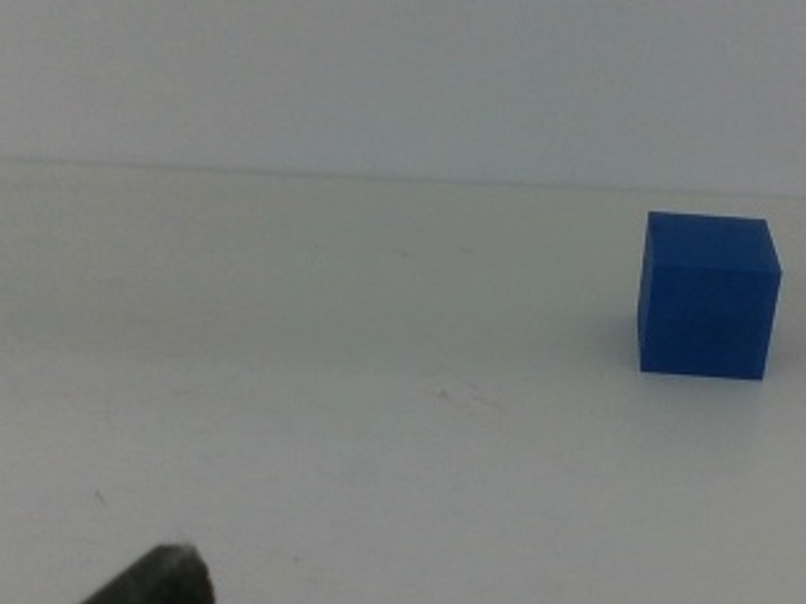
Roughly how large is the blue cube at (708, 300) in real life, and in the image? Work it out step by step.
Actual size ≈ 6.7 cm
Endpoints: (703, 375), (715, 218)
Size in pixels = √((715 - 703)² + (375 - 218)²) = 157 px
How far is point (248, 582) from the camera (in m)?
0.352
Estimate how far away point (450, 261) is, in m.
0.560
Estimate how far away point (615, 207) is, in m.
0.627
